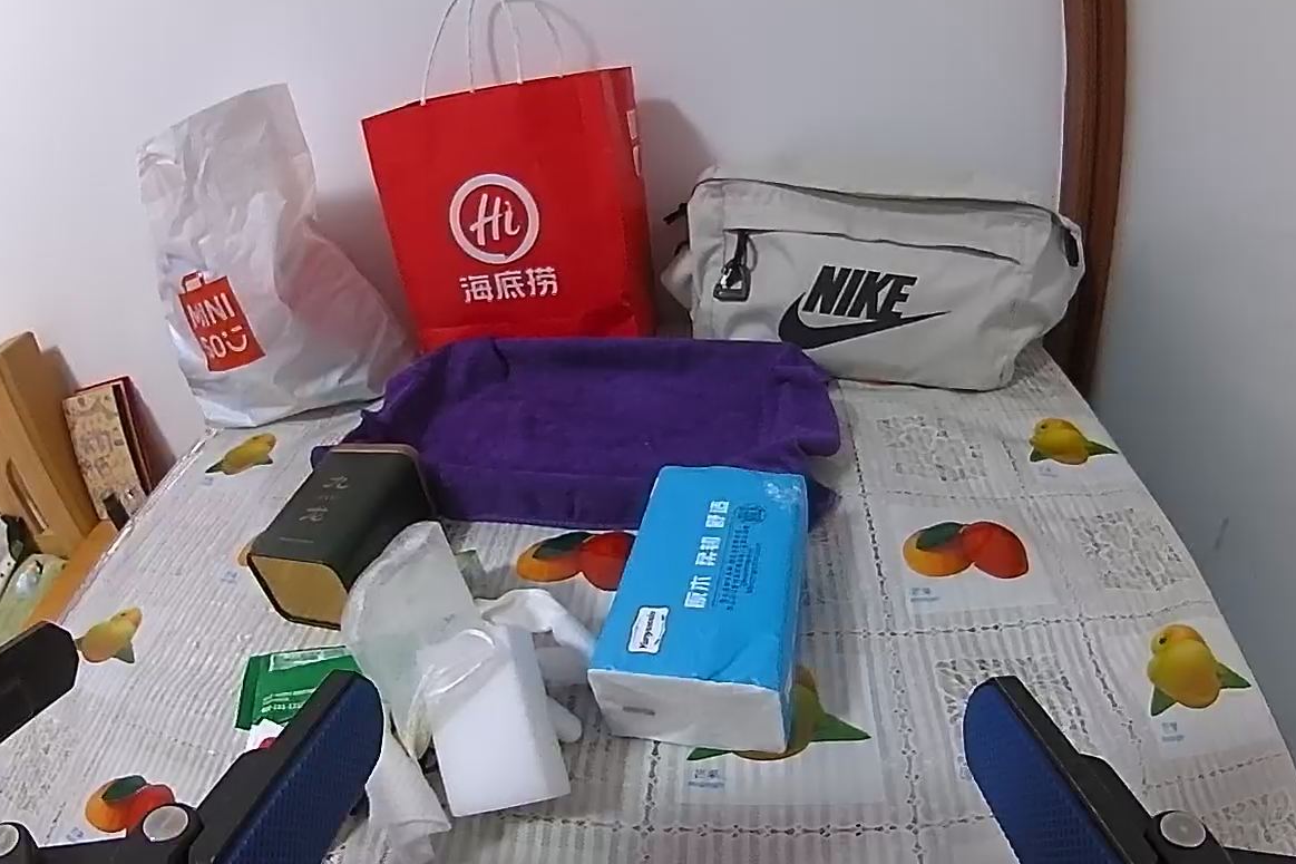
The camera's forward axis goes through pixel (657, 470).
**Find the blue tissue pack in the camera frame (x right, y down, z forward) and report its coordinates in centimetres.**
(0.9, 7.9, 29.4)

